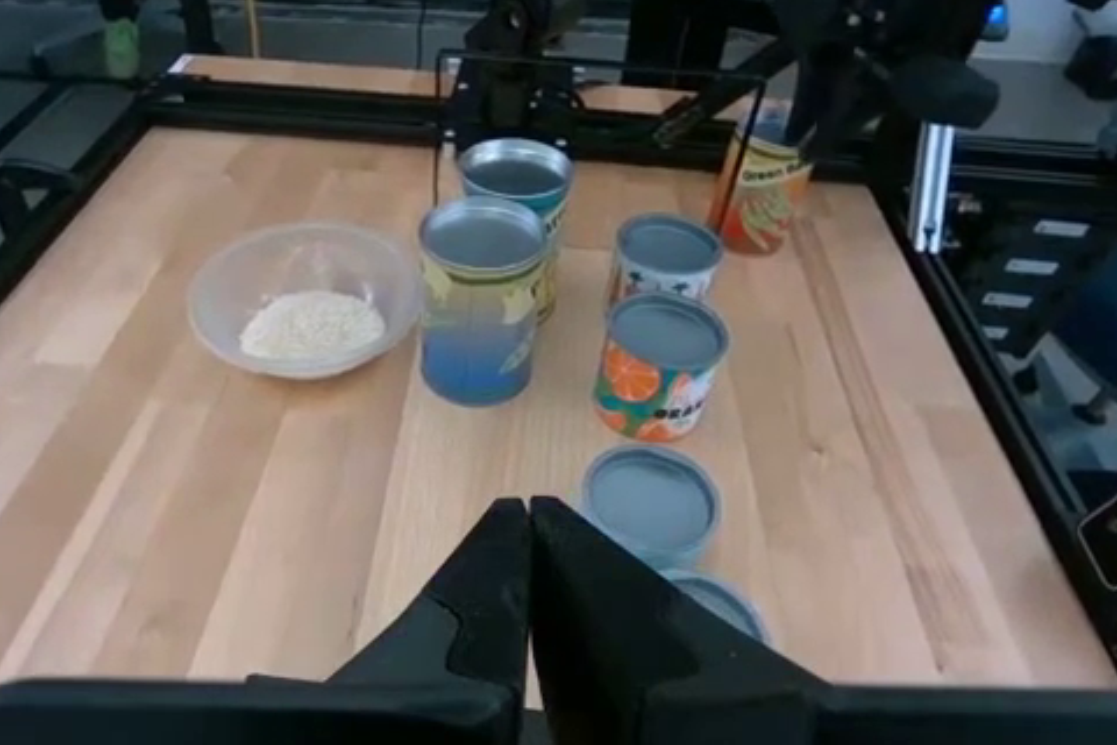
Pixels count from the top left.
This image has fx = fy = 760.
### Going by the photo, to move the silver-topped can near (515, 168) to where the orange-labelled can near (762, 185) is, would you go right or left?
right

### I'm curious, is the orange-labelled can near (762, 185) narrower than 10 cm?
yes

